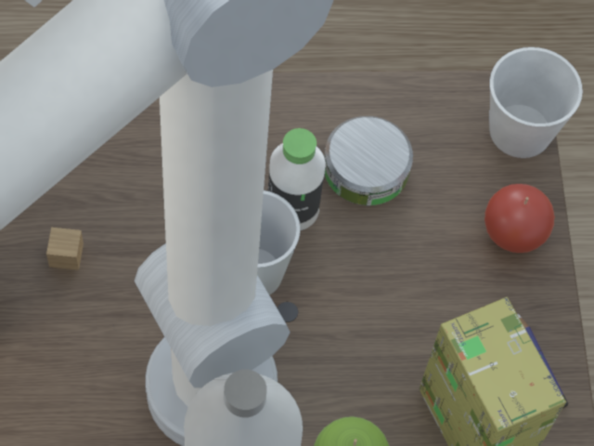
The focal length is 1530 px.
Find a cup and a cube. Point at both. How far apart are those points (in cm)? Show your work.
Cup: pixel (531, 98), depth ≈ 153.7 cm
Cube: pixel (65, 248), depth ≈ 142.3 cm
Offset in the image plane ≈ 47.3 cm
Depth offset = 153.7 - 142.3 = 11.4 cm
Total distance = sqrt(offset in the image plane^2 + depth offset^2) = sqrt(47.3^2 + 11.4^2) = 48.7 cm
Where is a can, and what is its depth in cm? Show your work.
Location: (368, 160)
Edges: (368, 116), (368, 204)
Size in pixels = 204 - 116 = 88 px
True size ≈ 8.8 cm
Distance from the camera = focal length * true size / size in pixels = 1530 * 8.8 / 88 = 153.0 cm
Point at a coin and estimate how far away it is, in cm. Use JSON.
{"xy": [288, 311], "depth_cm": 143.3}
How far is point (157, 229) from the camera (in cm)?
146.8
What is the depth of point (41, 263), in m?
1.45
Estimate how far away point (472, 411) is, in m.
1.28
